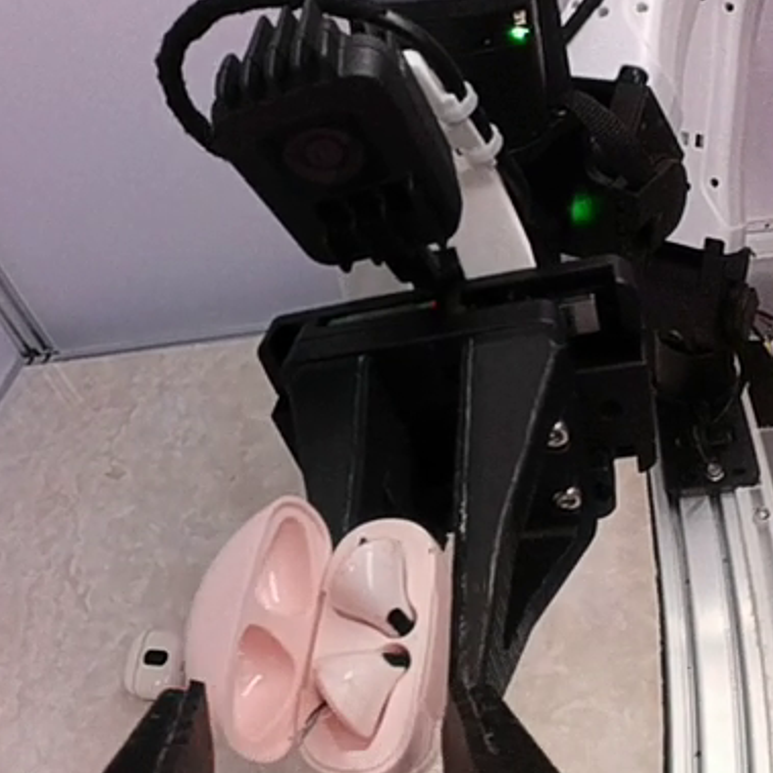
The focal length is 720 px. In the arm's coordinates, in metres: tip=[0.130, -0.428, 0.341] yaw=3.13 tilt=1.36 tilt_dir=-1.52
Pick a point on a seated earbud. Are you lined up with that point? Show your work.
Seated earbud: at (366, 592)
Going straight down, the gripper lands at: (357, 753)
Error right in the picture ≈ 0.006 m
Error up in the picture ≈ 0.024 m
Picture right, in the arm's axes = (cos(yaw), sin(yaw)) = (cos(3.13), sin(3.13)) = (-1.000, 0.012)
Picture up, in the arm's axes = (-sin(yaw), cos(yaw)) = (-0.012, -1.000)
Move = error right × picture right + error up × picture up = 0.006 × (-1.000, 0.012) + 0.024 × (-0.012, -1.000) = (-0.006, -0.024) m
New position = tip + move = (0.130, -0.428) + (-0.006, -0.024) = (0.124, -0.452) m
Length of the move = √((-0.006)² + (-0.024)²) = 0.025 m
Lined up (within 0.02 m)? 0.025 ≥ 0.02, so no
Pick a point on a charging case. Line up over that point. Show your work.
Charging case: at (262, 625)
Going straight down, the gripper lands at: (357, 753)
Error right in the picture ≈ -0.012 m
Error up in the picture ≈ 0.020 m
Picture right, in the arm's axes = (cos(yaw), sin(yaw)) = (cos(3.13), sin(3.13)) = (-1.000, 0.012)
Picture up, in the arm's axes = (-sin(yaw), cos(yaw)) = (-0.012, -1.000)
Move = error right × picture right + error up × picture up = -0.012 × (-1.000, 0.012) + 0.020 × (-0.012, -1.000) = (0.012, -0.020) m
New position = tip + move = (0.130, -0.428) + (0.012, -0.020) = (0.142, -0.448) m
Length of the move = √(0.012² + (-0.020)²) = 0.023 m
Lined up to begin with (within 0.02 m)? 0.023 ≥ 0.02, so no
